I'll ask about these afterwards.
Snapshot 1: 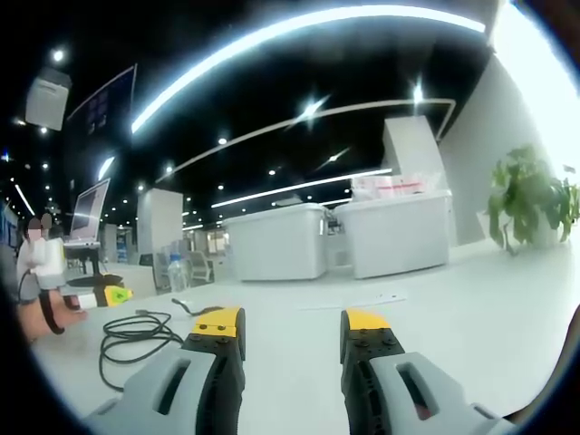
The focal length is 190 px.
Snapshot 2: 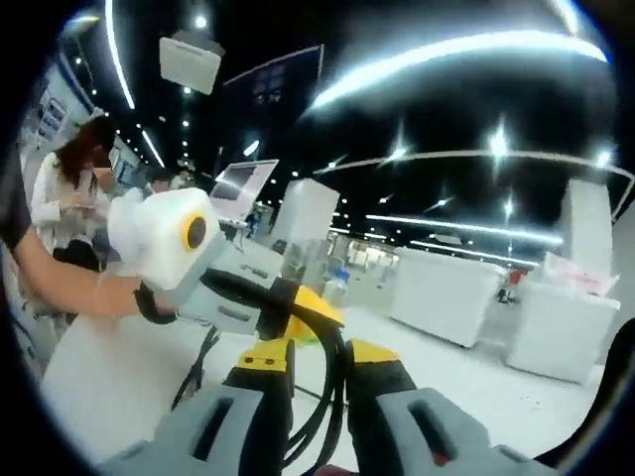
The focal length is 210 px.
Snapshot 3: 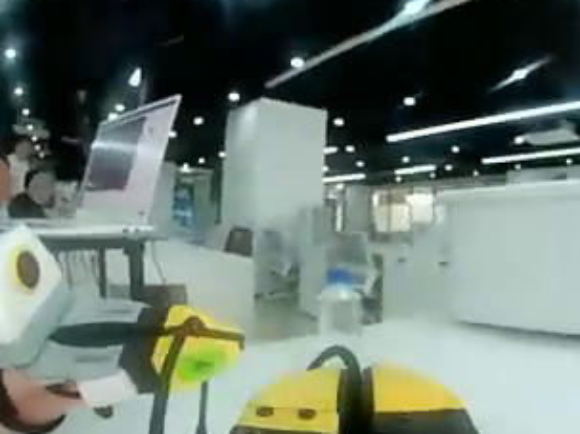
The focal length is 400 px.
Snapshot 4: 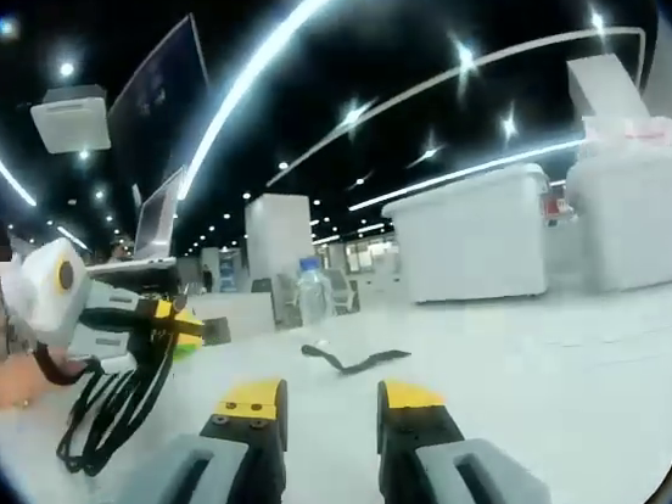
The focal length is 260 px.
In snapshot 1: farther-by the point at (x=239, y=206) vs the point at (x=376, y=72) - 3.24 meters
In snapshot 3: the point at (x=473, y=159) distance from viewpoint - 5.03 meters
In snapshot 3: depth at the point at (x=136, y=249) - 0.84 meters
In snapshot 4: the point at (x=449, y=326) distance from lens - 0.39 meters
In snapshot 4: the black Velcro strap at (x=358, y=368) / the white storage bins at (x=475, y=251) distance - 0.39 meters
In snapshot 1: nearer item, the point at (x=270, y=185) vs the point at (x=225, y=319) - The point at (x=225, y=319)
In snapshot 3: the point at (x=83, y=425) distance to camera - 0.32 meters
